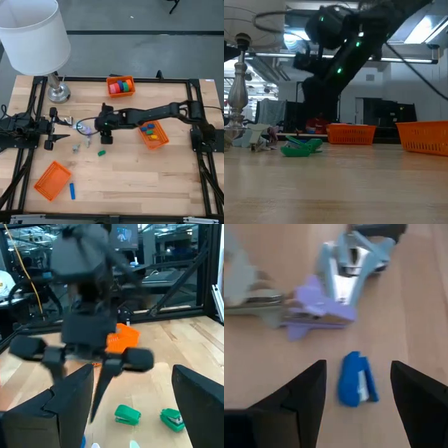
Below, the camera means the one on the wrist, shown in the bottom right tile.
Prompt: Please find the distance between the small blue stapler at (355, 381) and the gripper's fingertips. Round it.
Response: ~4 centimeters.

